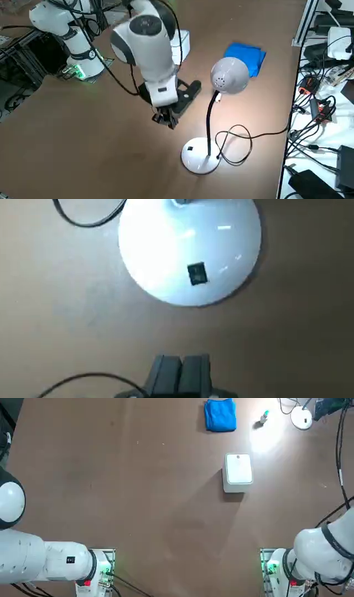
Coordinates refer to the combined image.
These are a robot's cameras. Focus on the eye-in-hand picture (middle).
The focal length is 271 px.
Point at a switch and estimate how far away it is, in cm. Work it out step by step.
Pixel: (196, 273)
Edge pixels: (195, 263), (199, 283)
Apparent size = √((199 - 195)² + (283 - 263)²) = 20 px
True size ≈ 2.0 cm
Depth = focal length × true size / apparent size = 271 × 2.0 / 20 = 27.1 cm
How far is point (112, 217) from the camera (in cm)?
27.0
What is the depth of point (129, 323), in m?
0.281
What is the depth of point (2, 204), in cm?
26.9
